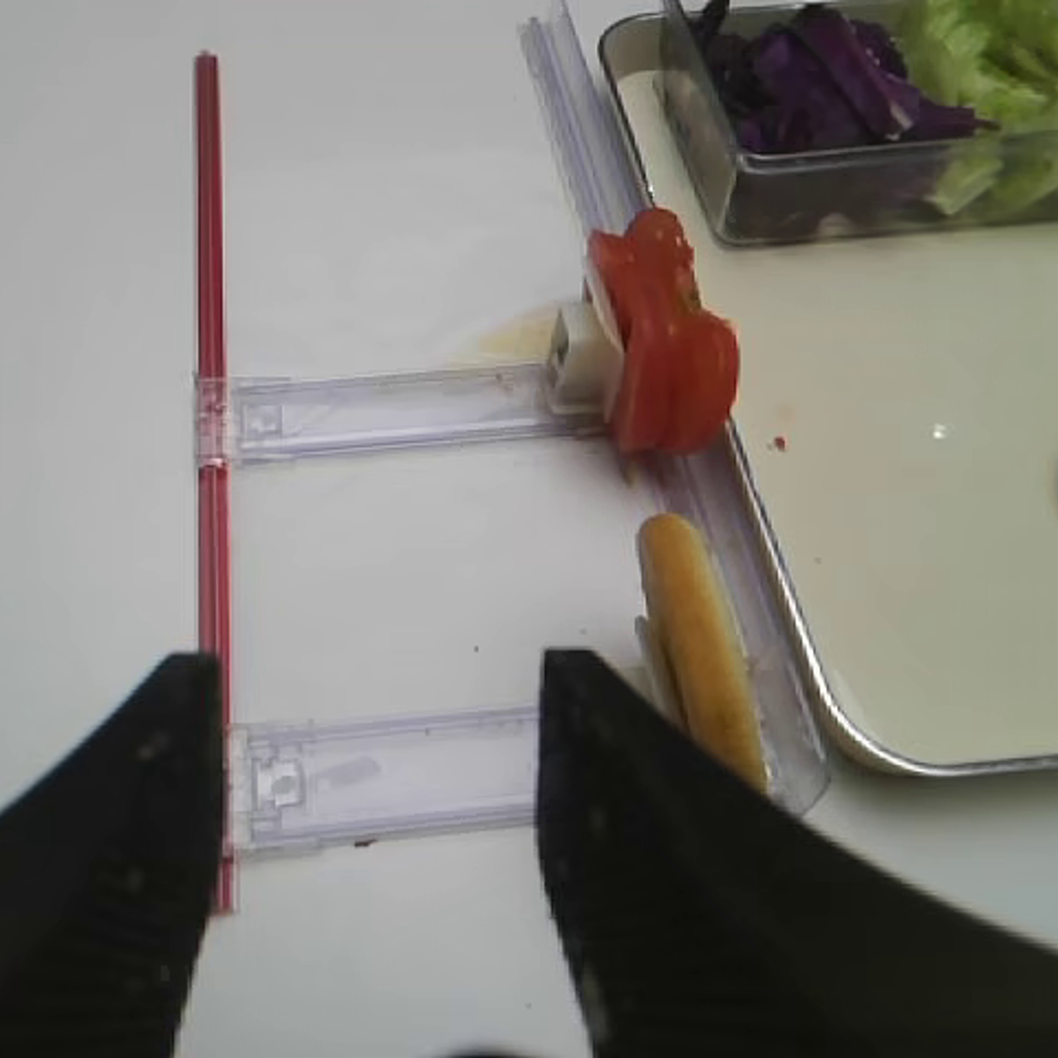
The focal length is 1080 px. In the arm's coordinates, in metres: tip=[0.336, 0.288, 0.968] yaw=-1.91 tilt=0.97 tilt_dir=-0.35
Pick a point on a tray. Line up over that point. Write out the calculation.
Tray: pixel (909, 424)
Going straight down, the gripper lands at: (364, 1017)
Gap right in the image ≈ 0.203 m
Gap up in the image ≈ 0.196 m
Image right, in the arm's axes = (cos(yaw), sin(yaw)) = (cos(-1.91), sin(-1.91)) = (-0.333, -0.943)
Image up, in the arm's axes = (-sin(yaw), cos(yaw)) = (0.943, -0.333)
Move = gap right × image right + gap up × image up = 0.203 × (-0.333, -0.943) + 0.196 × (0.943, -0.333) = (0.117, -0.257) m
New position = tip + move = (0.336, 0.288) + (0.117, -0.257) = (0.453, 0.031) m
Length of the move = √(0.117² + (-0.257)²) = 0.282 m
Lined up already (within 0.02 m)? 0.282 ≥ 0.02, so no
